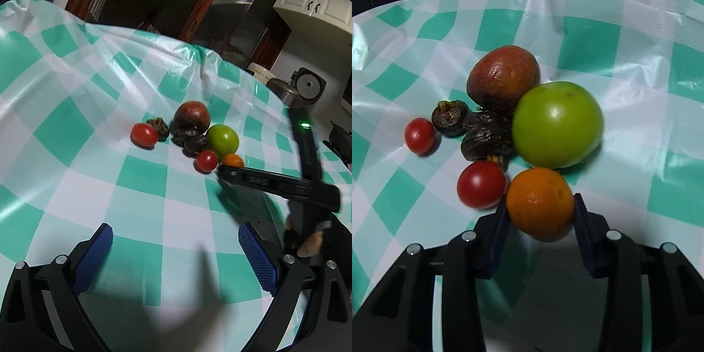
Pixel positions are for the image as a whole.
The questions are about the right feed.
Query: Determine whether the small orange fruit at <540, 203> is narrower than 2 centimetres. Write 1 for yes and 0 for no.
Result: 0
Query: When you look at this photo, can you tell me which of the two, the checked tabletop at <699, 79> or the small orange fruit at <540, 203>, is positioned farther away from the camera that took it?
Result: the checked tabletop
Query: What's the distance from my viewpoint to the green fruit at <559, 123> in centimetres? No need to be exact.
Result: 11 centimetres
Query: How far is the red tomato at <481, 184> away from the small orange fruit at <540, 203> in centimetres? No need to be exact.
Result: 4 centimetres
